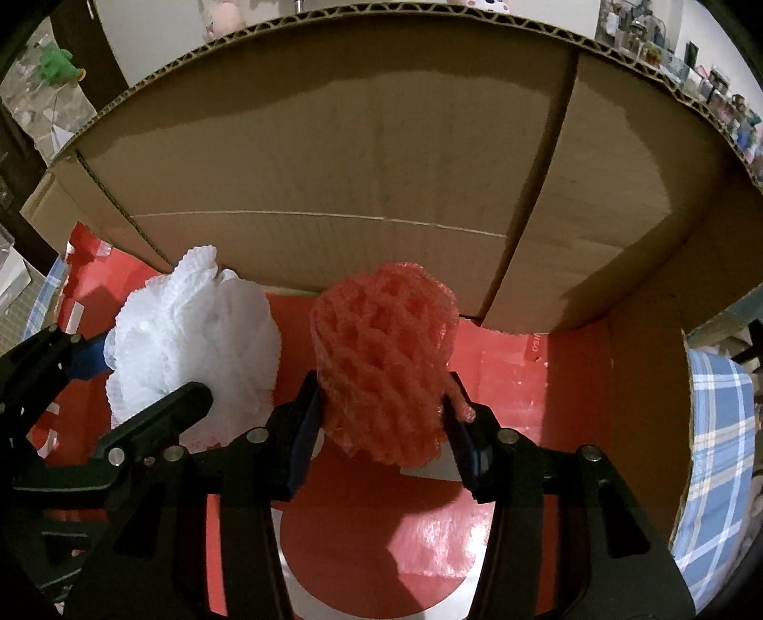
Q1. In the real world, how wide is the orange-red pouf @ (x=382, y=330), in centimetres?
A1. About 5 centimetres.

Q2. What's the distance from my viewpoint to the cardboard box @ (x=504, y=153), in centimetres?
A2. About 7 centimetres.

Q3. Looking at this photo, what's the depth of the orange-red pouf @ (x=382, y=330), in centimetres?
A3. About 10 centimetres.

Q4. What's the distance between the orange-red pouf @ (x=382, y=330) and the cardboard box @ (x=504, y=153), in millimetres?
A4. About 67 millimetres.

